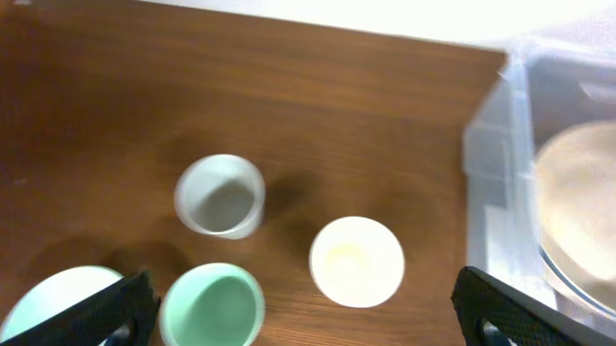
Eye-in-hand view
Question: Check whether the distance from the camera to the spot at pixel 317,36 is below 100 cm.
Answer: yes

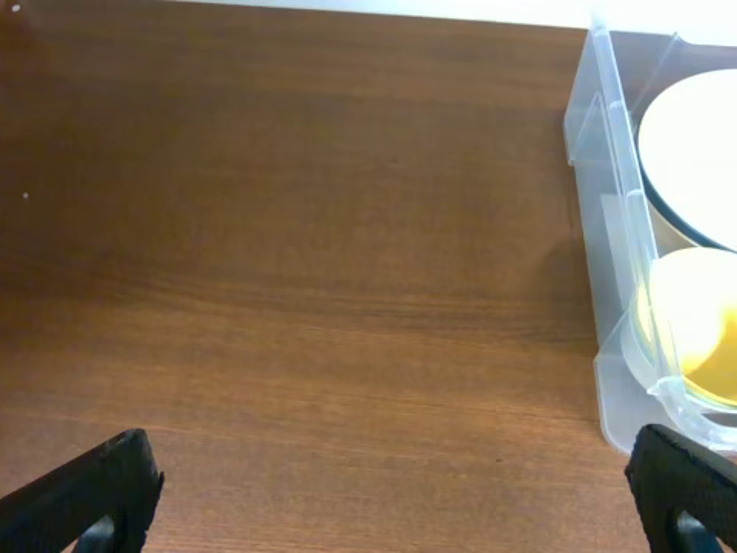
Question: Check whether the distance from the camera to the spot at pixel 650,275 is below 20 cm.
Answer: no

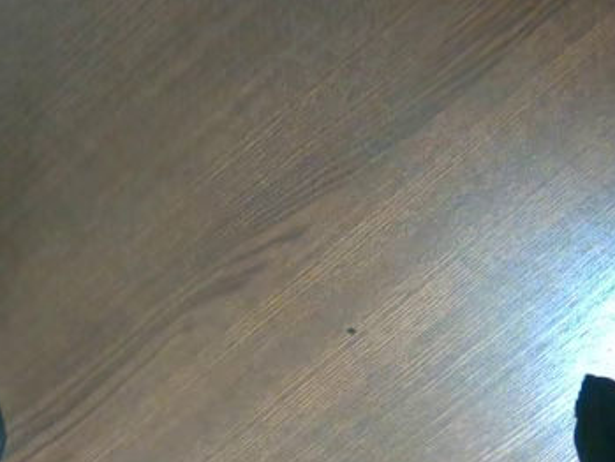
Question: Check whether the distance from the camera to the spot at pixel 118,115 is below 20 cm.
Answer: no

